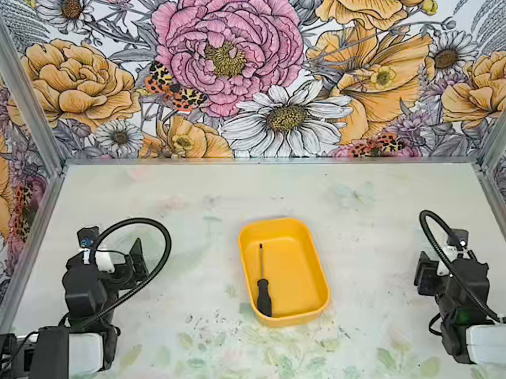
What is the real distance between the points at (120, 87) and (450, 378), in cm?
96.1
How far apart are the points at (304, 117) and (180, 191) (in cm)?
37.5
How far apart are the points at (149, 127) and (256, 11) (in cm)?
41.9
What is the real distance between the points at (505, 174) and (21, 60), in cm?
124.2
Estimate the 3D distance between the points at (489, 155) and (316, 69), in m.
0.561
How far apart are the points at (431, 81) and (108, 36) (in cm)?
76.0
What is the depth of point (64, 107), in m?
1.145
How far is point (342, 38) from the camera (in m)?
1.011
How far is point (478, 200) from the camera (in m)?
1.175
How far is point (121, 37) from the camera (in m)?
1.000
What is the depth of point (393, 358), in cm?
89.2
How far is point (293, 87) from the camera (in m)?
1.097
